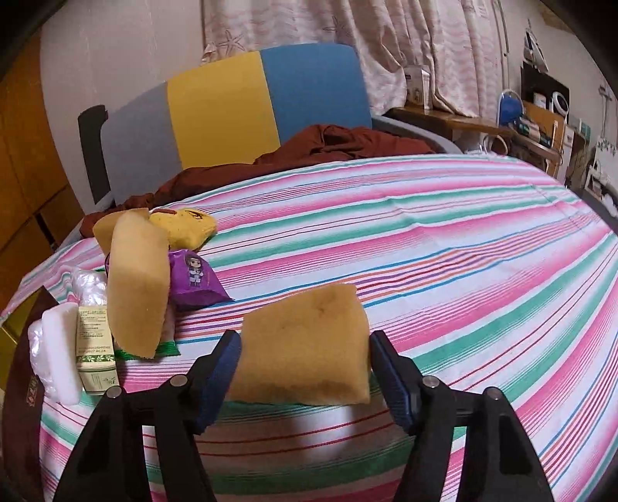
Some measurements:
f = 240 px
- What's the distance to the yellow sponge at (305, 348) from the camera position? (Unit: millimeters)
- 104 millimeters
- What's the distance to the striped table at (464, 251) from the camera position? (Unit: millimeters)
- 179 millimeters
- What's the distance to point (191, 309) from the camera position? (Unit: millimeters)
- 172 millimeters
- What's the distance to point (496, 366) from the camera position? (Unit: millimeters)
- 101 millimeters
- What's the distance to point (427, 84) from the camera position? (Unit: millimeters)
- 729 millimeters
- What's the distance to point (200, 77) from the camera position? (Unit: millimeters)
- 602 millimeters
